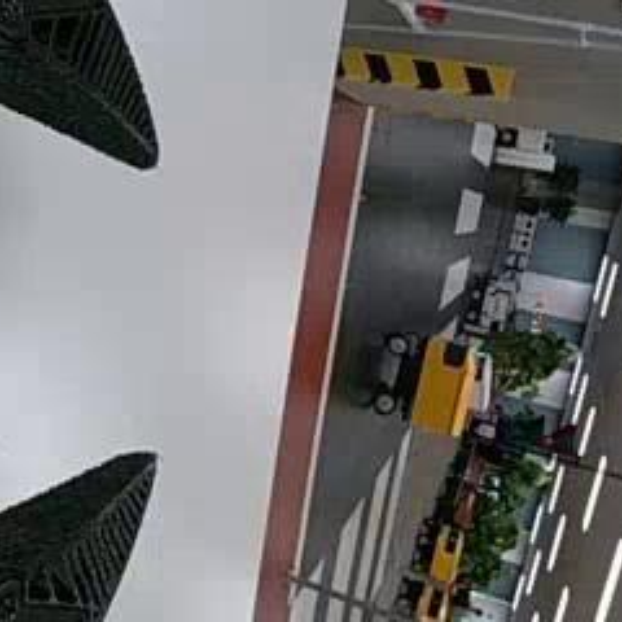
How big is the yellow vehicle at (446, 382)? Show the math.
Actual size: about 69.3 cm
Edges: (437, 430), (454, 344)
Size in the image = sqrt((454 - 437)^2 + (430 - 344)^2) = 88 px
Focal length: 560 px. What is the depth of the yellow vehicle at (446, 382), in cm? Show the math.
Distance from the camera = focal length * actual size / size in the image = 560 * 69.3 / 88 = 441.0 cm
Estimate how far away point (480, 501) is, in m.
12.040
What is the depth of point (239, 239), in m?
0.448
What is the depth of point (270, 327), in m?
0.537
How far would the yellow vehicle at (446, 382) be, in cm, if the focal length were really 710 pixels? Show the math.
Distance from the camera = focal length * actual size / size in the image = 710 * 69.3 / 88 = 559.1 cm
